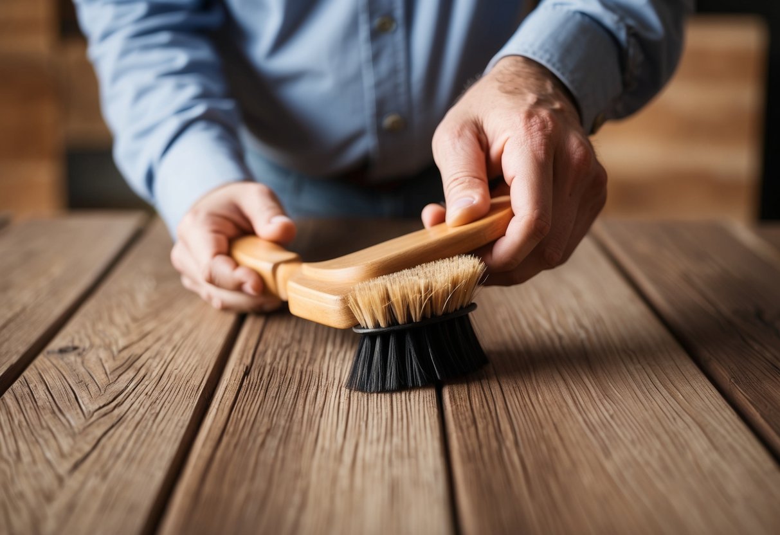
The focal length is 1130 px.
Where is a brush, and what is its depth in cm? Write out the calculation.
Location: (390, 297)
Edge pixels: (233, 257), (474, 304)
Size in the image = sqrt((474 - 233)^2 + (304 - 257)^2) = 246 px
True size ≈ 18.7 cm
Depth = focal length * true size / size in the image = 1130 * 18.7 / 246 = 85.9 cm
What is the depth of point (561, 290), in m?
1.051
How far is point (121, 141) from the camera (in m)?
1.139
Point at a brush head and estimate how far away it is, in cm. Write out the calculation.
Location: (417, 325)
Edge pixels: (348, 388), (482, 263)
Size in the image = sqrt((482 - 348)^2 + (388 - 263)^2) = 183 px
True size ≈ 13.9 cm
Depth = focal length * true size / size in the image = 1130 * 13.9 / 183 = 85.8 cm
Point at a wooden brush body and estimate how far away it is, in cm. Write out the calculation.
Location: (362, 264)
Edge pixels: (266, 285), (505, 229)
Size in the image = sqrt((505 - 266)^2 + (285 - 229)^2) = 245 px
True size ≈ 19.0 cm
Depth = focal length * true size / size in the image = 1130 * 19.0 / 245 = 87.6 cm
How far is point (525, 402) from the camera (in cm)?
83.2
